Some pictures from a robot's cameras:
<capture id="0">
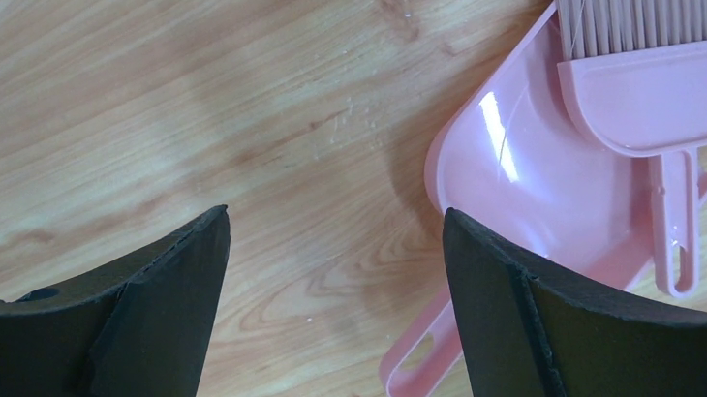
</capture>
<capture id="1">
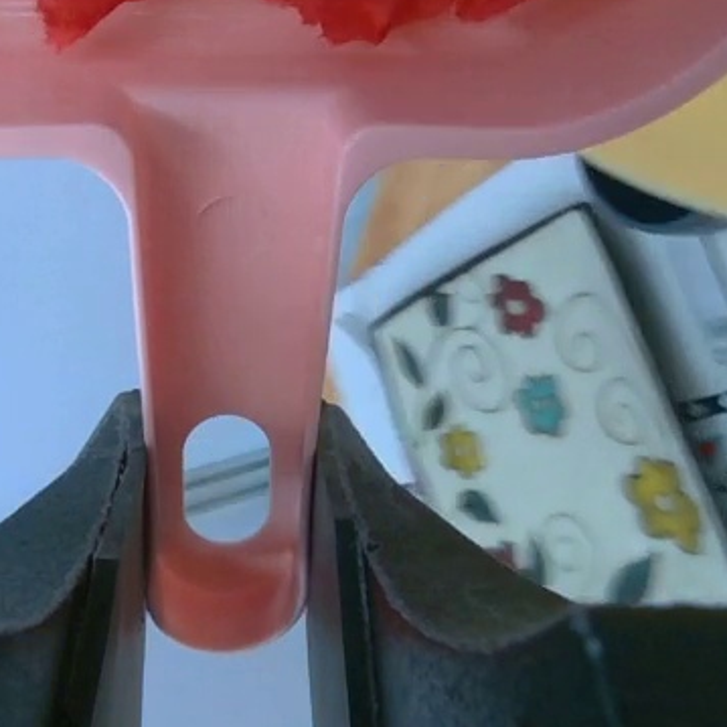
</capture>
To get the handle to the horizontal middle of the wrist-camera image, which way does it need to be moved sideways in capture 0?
left

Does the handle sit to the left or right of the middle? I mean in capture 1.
left

